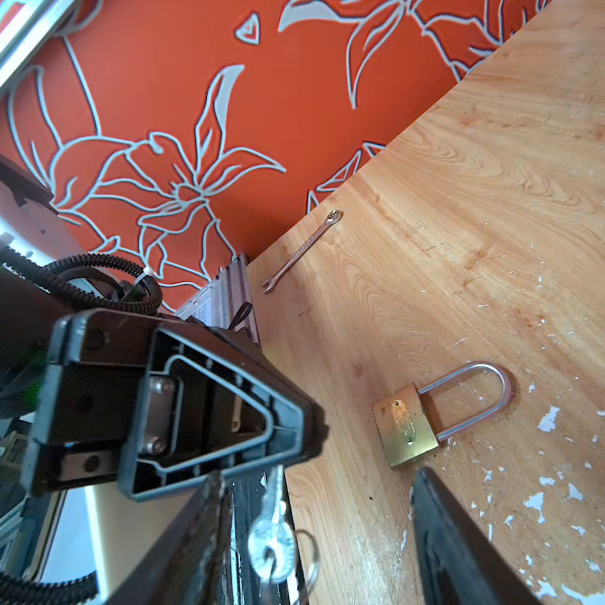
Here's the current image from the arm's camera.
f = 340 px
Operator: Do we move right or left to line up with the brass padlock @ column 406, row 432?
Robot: Right
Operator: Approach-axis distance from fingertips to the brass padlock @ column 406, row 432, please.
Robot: Approximately 143 mm
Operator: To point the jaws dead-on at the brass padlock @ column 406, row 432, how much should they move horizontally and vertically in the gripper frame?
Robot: 75 mm to the right / 141 mm down
